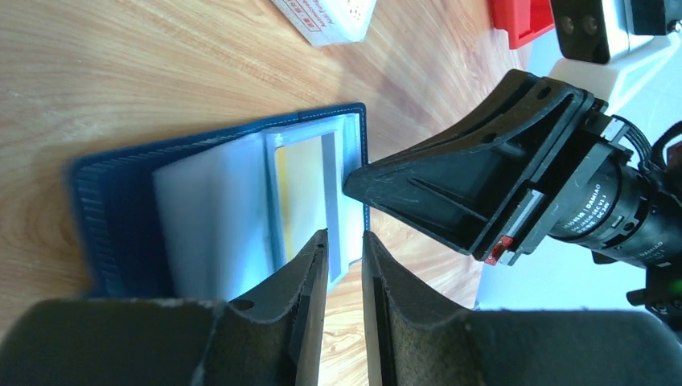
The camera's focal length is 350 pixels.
- camera-to-point at 314,25 distance: 150 millimeters
- depth reading for the point at 499,186: 183 millimeters
- distance camera to the point at 416,185: 192 millimeters
- distance camera to the point at 150,216: 116 millimeters
- the point at 656,188 depth (from camera): 193 millimeters
- est. distance the point at 416,185 to the point at 207,112: 113 millimeters
